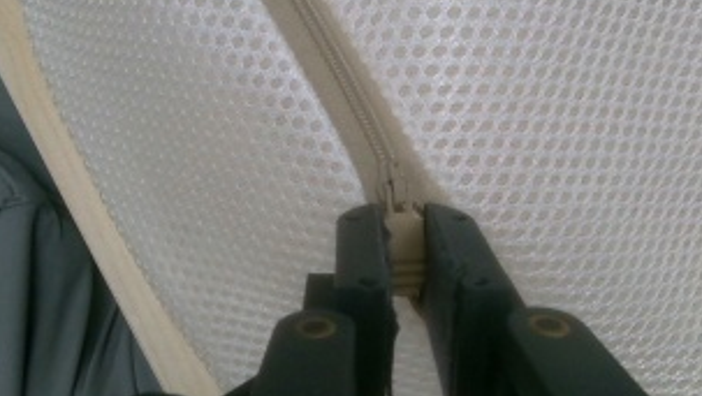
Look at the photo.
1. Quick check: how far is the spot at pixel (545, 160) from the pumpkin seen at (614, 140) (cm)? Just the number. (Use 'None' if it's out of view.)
None
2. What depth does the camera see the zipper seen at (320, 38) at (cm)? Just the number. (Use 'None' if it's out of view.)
12.5
